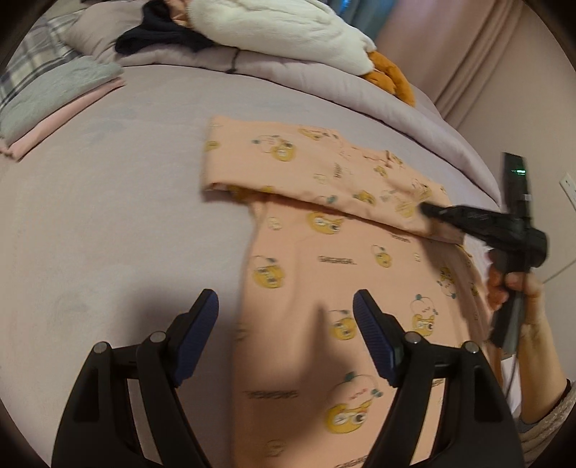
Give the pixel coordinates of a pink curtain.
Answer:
(485, 54)

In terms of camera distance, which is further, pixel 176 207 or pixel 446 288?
pixel 446 288

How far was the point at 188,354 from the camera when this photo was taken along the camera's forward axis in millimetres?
69

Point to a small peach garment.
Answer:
(324, 259)

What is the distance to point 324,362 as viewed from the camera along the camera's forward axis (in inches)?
4.62

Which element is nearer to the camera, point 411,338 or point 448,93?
point 411,338

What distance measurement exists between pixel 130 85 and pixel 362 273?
1.509ft

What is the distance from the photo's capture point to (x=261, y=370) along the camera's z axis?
10.4 cm

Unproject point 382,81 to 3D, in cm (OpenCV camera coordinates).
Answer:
(26.8, -44.2, 48.0)

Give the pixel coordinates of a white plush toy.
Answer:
(281, 32)

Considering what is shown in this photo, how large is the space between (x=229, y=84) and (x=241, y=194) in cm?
28.8

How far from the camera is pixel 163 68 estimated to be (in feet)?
1.019

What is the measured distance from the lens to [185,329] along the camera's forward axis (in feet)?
0.244

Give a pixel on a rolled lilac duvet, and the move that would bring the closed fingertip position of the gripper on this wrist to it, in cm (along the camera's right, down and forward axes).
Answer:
(324,83), offset (7.2, -35.1, 24.5)

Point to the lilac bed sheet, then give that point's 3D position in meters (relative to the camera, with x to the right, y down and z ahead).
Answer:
(107, 215), at (-0.135, -0.015, 0.122)

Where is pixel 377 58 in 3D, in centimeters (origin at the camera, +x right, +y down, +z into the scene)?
(25.1, -50.3, 44.0)

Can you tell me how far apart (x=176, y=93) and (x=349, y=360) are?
15.43 inches

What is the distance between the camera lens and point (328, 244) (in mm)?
174

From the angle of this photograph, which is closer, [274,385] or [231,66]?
[274,385]

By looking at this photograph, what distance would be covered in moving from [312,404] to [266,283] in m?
0.082

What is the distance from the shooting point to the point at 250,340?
11.3cm

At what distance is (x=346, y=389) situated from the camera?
4.32 inches
